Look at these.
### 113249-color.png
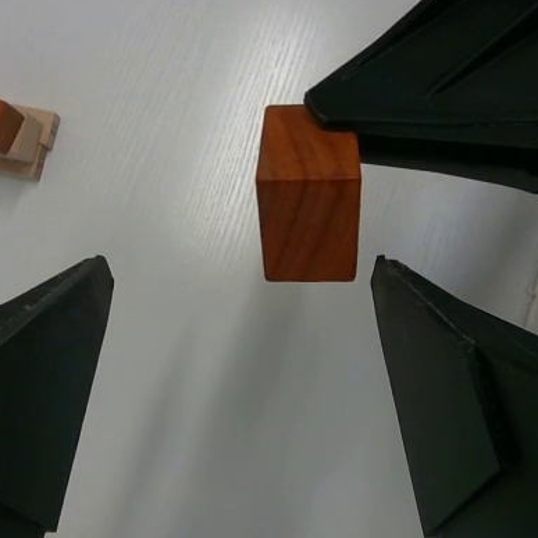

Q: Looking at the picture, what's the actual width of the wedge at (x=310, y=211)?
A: approximately 29 mm
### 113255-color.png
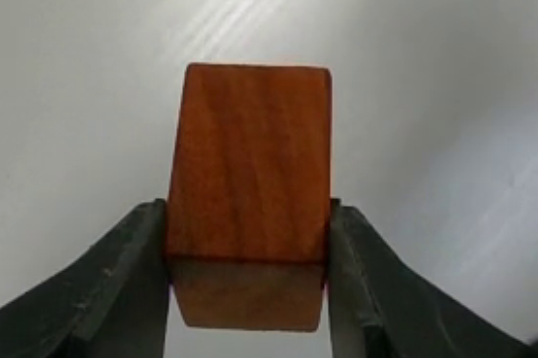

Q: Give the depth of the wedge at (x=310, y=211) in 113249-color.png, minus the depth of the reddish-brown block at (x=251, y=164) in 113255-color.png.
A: 21 mm
